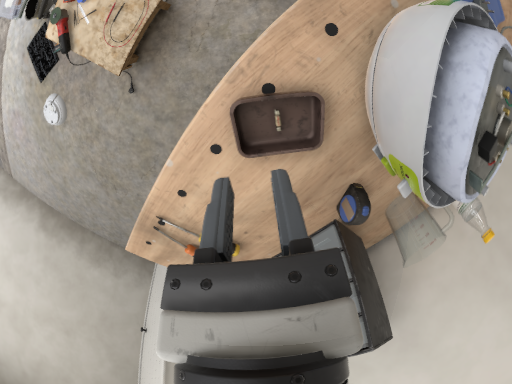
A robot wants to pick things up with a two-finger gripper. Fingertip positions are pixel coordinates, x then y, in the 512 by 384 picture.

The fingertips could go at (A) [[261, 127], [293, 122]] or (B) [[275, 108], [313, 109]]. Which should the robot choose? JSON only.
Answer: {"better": "A", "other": "blocked"}

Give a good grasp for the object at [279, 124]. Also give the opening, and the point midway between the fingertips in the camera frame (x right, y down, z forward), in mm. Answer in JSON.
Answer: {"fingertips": [[266, 118], [288, 118]], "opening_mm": 31, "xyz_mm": [30, -103, 261]}

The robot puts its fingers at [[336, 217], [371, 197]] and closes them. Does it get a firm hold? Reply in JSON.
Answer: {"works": true}

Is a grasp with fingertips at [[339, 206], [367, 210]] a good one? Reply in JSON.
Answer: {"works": true}

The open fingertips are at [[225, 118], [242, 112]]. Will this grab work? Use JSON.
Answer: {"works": true}

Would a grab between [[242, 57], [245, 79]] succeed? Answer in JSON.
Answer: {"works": false, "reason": "misses"}

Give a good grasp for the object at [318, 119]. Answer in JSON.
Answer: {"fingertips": [[280, 107], [283, 75]]}

